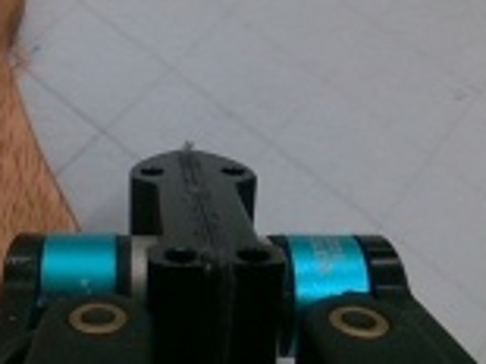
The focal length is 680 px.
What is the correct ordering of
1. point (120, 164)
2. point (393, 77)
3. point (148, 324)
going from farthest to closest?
point (393, 77) > point (120, 164) > point (148, 324)

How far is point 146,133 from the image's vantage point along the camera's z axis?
12.2cm

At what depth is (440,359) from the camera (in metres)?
0.07

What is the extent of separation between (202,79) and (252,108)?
0.036 ft

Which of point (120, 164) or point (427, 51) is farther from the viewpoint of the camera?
point (427, 51)

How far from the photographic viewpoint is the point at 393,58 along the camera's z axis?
0.14 metres

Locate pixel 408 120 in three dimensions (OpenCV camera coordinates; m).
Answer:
(0.031, -0.012, 0.138)

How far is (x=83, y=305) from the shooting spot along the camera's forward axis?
6.7 cm

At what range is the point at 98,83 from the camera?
12.5 cm

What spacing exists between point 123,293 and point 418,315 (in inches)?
1.28

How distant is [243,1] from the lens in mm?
143

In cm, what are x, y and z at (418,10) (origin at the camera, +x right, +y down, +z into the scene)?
(3.6, -3.6, 15.2)

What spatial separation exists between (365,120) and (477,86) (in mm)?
27

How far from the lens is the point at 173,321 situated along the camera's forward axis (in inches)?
2.91

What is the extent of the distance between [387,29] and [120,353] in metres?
0.11

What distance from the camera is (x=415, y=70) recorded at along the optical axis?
0.14 m

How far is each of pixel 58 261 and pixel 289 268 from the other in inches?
1.06

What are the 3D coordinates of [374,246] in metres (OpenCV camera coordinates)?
(0.015, 0.008, 0.086)

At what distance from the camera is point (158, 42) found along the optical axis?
13.3 cm

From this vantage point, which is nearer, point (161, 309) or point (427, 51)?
point (161, 309)

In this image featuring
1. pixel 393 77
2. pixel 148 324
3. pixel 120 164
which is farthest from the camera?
pixel 393 77

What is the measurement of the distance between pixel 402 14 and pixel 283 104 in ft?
0.12

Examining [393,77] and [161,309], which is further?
[393,77]
